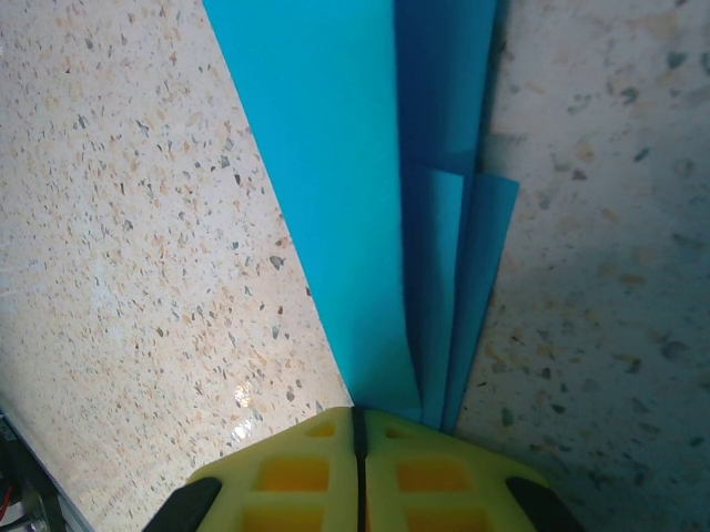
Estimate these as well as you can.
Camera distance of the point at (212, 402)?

Around 13.5cm.

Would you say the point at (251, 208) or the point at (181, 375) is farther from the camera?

It would be the point at (181, 375).

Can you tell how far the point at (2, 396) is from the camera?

Its depth is about 37.1cm.

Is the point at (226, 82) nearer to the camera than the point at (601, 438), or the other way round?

The point at (601, 438) sits closer.

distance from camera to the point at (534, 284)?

Around 6.4cm.

